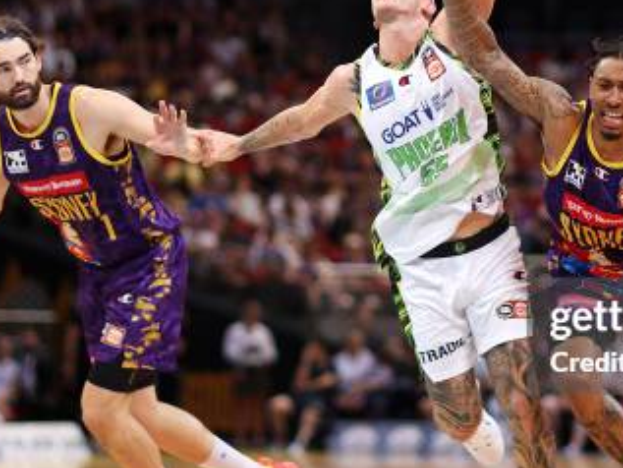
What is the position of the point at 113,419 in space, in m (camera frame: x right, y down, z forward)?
(-0.94, 0.88, 9.53)

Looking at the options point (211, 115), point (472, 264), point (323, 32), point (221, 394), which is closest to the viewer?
point (472, 264)

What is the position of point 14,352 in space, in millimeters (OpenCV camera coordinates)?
(-3210, 1287, 21712)

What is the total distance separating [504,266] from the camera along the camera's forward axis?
8.88 meters

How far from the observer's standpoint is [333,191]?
2516 centimetres

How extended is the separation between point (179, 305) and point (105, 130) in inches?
39.0

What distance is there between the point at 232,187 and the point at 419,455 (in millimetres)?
5041

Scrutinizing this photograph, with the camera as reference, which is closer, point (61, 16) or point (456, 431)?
point (456, 431)

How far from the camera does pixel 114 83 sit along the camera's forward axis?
2720cm

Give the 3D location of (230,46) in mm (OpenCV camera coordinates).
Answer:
(-1238, -2886, 30554)

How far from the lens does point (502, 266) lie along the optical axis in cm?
888

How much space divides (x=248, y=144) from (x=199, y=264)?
46.5 ft

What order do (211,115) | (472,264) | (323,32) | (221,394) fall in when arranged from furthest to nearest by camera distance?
(323,32) → (211,115) → (221,394) → (472,264)

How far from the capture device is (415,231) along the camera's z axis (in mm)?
8989

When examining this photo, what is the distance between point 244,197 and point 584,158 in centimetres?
1593

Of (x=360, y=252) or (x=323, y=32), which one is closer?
(x=360, y=252)

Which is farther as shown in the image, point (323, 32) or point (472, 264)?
point (323, 32)

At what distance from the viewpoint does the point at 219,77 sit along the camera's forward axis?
95.5ft

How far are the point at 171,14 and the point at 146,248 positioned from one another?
70.3ft

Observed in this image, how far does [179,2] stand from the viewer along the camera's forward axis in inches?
1244

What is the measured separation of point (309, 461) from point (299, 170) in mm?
6860

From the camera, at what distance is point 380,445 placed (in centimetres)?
2194

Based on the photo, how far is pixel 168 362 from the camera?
969 centimetres
